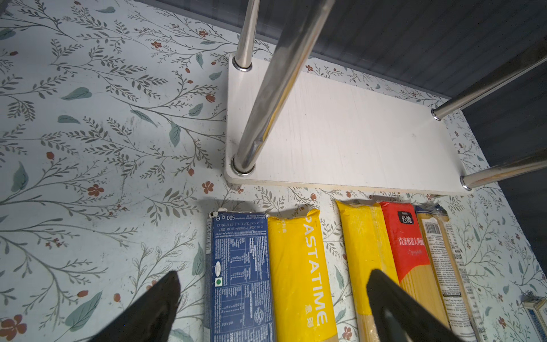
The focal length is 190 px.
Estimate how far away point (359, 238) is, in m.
0.305
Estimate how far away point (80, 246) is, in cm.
20.8
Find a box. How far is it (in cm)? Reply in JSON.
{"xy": [238, 319], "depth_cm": 20.4}
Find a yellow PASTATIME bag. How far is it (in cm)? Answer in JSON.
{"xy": [369, 254], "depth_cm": 29.9}
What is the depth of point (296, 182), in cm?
25.5
